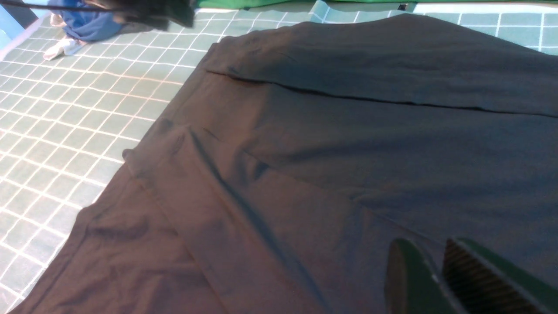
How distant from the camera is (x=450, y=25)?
516mm

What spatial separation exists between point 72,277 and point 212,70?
34.1 centimetres

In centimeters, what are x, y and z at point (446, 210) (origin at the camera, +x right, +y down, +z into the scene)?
(14.8, 4.3, 36.9)

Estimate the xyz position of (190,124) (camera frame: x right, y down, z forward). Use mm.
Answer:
(-134, -55, 551)

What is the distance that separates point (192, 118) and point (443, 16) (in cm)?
38.0

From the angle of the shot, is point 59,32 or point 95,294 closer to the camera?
point 95,294

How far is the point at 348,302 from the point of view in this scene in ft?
1.118

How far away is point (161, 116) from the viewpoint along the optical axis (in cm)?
58.6

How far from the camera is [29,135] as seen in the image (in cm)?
67.9

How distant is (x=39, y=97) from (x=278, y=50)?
48.9 cm

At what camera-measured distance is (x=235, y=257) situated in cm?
39.8

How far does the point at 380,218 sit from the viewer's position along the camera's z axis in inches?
15.01

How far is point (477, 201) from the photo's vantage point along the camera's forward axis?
366mm

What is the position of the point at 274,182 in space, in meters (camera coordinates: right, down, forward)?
(-0.014, 0.021, 0.444)

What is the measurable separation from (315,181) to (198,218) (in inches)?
5.39

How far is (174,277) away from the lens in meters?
0.407

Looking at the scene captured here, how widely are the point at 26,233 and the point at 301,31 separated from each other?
0.474 metres

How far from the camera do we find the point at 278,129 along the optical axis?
0.492m

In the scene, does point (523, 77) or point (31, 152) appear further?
point (31, 152)

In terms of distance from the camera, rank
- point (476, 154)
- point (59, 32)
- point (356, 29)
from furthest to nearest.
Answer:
point (59, 32) → point (356, 29) → point (476, 154)

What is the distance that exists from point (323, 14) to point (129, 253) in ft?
1.484

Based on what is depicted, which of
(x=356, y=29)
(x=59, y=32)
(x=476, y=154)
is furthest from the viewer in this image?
(x=59, y=32)

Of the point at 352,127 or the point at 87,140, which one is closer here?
the point at 352,127
